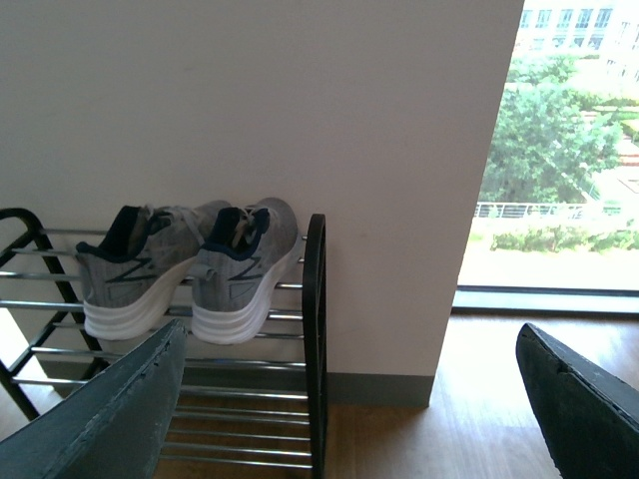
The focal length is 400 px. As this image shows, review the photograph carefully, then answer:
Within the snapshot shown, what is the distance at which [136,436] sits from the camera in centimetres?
7.7

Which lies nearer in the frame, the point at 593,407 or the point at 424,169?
the point at 593,407

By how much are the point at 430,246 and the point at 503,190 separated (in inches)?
22.88

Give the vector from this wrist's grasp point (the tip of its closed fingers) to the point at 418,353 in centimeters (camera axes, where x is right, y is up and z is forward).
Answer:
(18.2, -18.8, 66.1)

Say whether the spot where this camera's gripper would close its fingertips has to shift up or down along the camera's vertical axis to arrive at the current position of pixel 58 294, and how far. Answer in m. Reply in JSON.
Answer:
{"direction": "down", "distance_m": 0.065}

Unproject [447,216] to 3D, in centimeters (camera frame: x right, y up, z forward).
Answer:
(18.8, 4.1, 58.3)

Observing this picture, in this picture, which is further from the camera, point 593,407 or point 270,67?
point 270,67

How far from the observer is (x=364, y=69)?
0.48 m

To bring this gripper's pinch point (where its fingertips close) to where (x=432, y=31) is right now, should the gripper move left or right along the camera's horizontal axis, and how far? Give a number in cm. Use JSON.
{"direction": "right", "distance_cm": 12.3}

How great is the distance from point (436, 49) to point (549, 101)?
0.61 meters

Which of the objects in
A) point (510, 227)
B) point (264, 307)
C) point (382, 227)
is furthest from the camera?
point (510, 227)

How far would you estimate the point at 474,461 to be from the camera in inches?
31.85

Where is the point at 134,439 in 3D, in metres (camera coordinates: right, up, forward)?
(-0.036, -0.038, 0.077)

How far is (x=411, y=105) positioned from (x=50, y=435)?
0.51 meters

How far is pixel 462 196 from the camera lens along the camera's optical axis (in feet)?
1.86

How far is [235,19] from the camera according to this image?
0.46 meters

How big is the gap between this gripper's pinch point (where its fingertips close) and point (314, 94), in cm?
45.1

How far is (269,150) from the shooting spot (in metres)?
0.54

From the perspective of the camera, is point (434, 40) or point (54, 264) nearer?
point (434, 40)

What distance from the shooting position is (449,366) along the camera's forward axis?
39.65 inches

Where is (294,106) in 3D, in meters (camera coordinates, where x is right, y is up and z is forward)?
(-0.033, 0.177, 0.508)

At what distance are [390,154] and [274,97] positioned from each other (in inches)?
6.68

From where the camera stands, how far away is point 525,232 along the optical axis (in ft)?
3.77

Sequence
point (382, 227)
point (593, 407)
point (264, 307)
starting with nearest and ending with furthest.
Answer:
point (593, 407) → point (264, 307) → point (382, 227)

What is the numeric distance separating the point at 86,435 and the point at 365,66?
491mm

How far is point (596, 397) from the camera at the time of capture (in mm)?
73

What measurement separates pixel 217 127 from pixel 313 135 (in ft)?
0.42
